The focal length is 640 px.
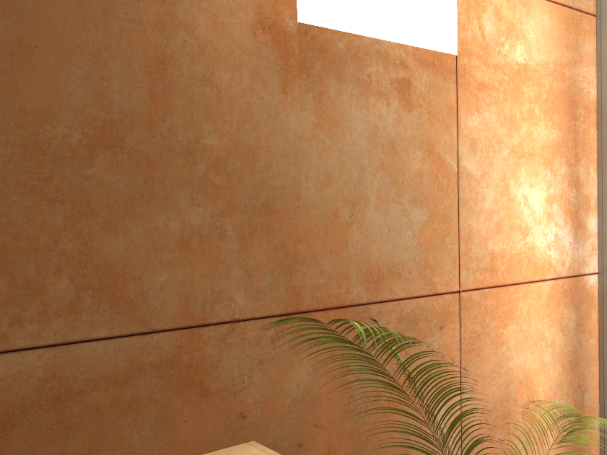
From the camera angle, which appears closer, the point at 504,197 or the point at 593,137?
the point at 504,197

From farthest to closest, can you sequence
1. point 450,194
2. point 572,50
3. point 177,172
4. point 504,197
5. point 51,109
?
point 572,50 → point 504,197 → point 450,194 → point 177,172 → point 51,109

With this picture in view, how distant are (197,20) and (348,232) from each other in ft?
2.10

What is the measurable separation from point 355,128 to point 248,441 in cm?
83

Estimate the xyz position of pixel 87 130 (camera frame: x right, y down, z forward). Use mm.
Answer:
(-425, -192, 1262)

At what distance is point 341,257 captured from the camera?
65.2 inches

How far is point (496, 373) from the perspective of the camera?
2.05 m

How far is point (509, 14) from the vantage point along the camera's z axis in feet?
6.83

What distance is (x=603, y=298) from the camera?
94.8 inches

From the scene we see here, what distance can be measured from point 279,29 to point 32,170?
67 centimetres

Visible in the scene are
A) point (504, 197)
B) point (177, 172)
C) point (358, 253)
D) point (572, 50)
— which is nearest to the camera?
point (177, 172)

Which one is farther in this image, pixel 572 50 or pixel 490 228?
pixel 572 50

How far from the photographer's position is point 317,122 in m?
1.61

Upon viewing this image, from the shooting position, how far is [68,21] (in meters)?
1.24

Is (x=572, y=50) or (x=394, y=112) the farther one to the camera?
(x=572, y=50)

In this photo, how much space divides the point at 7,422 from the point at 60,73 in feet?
2.17

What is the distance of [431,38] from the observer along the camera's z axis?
6.59 feet

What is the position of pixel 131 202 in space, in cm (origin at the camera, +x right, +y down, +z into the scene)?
(-35, -5, 132)

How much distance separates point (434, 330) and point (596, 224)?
0.96m

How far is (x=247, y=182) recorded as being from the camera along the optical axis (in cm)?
148

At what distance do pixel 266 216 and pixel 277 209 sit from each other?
35 millimetres

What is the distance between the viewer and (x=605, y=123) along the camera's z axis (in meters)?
2.38

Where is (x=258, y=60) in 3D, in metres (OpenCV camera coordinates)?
(-0.10, -0.39, 1.50)
